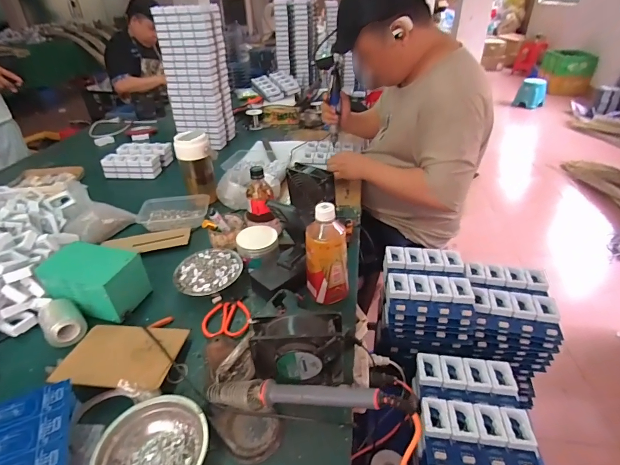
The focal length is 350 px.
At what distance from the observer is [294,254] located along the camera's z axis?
27.18 inches

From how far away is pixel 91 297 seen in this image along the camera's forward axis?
60.7 centimetres

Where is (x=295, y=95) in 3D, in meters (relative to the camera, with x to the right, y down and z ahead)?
(-0.070, -0.661, 1.695)

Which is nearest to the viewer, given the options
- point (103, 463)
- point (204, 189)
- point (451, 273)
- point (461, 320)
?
point (103, 463)

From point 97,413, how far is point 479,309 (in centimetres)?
70.0

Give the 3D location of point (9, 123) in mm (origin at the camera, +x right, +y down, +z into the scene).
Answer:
(-1335, -485, 1558)

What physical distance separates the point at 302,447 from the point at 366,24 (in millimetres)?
931

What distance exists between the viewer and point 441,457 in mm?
532

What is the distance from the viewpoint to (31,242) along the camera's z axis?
0.70 metres

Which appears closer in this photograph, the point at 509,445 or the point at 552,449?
the point at 509,445

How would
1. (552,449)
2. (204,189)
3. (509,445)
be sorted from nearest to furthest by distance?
(509,445) → (204,189) → (552,449)

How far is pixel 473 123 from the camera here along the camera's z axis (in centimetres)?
83.6

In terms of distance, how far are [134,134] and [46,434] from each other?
1.39m

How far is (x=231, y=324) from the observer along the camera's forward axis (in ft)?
2.00

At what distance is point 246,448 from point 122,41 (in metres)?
2.62

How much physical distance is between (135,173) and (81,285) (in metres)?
0.65

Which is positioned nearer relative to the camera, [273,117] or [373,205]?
[373,205]

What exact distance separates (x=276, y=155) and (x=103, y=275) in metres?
0.74

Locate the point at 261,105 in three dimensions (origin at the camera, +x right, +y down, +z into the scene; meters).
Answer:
(-0.218, -0.576, 1.592)

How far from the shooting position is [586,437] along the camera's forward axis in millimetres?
1308

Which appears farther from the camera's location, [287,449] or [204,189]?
[204,189]

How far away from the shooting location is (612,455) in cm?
126.2

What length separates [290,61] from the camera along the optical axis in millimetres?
1830
